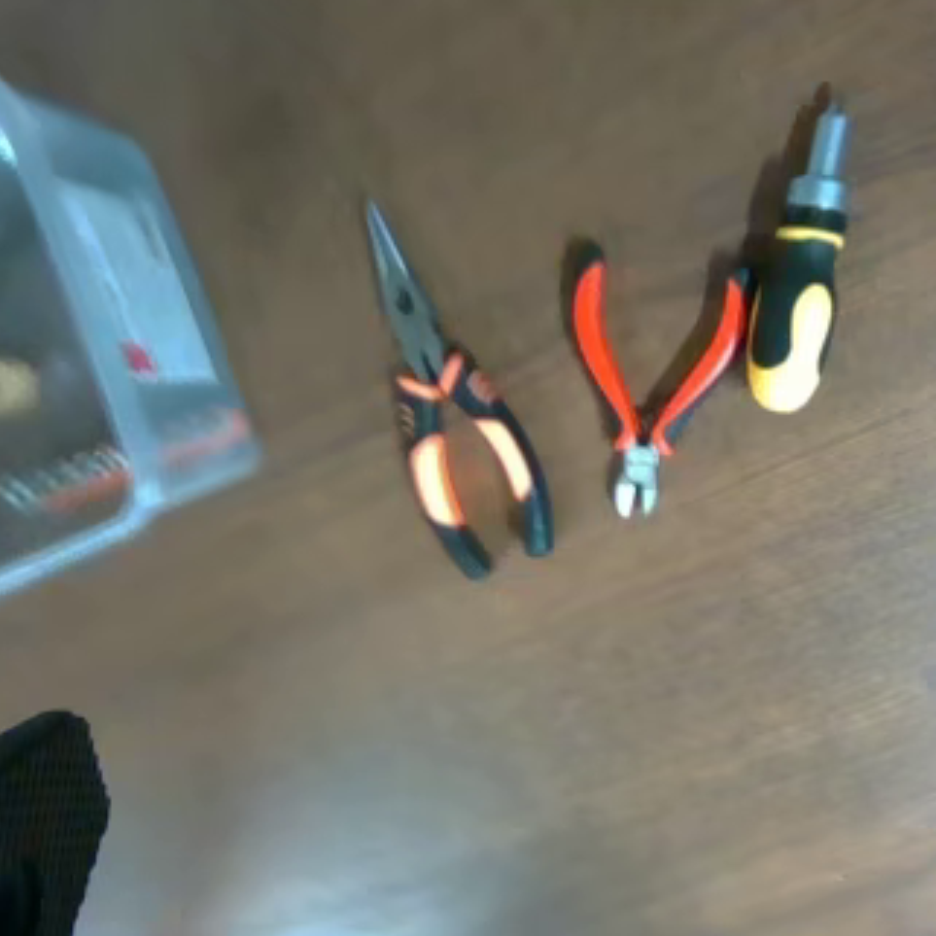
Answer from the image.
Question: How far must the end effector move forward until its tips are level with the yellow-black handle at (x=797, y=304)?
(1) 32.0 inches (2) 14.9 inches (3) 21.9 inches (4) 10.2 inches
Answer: 4

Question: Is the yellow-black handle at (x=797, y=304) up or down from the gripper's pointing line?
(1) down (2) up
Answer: 1

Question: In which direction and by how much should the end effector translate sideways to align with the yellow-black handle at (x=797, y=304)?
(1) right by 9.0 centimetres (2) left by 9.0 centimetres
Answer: 1

